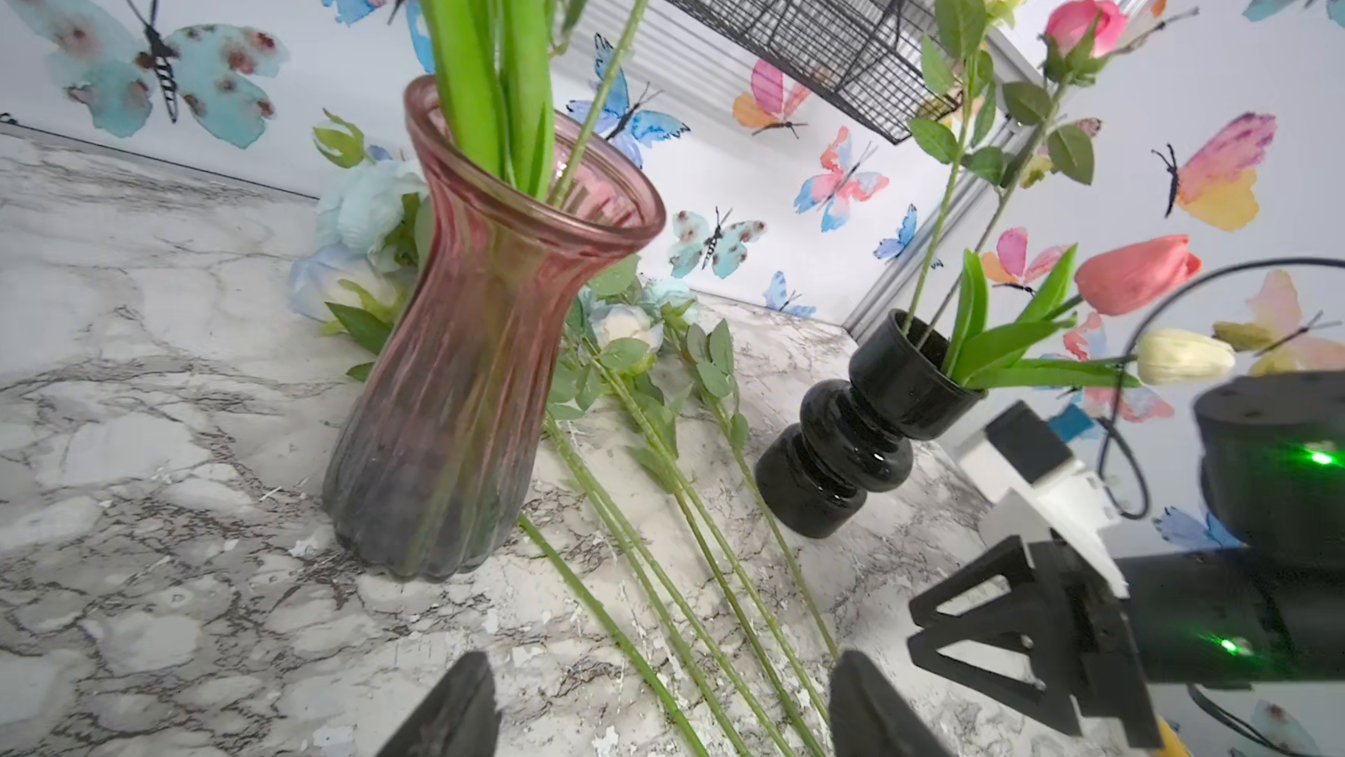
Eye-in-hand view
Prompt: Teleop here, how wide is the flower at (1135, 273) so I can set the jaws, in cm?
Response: The flower at (1135, 273): about 2.8 cm.

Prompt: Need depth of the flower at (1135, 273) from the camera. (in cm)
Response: The flower at (1135, 273) sits about 25.7 cm away.

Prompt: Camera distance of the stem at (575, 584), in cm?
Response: Approximately 32.2 cm.

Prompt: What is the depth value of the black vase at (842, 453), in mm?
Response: 419 mm from the camera.

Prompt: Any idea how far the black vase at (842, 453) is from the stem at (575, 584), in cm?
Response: Estimated: 22.8 cm.

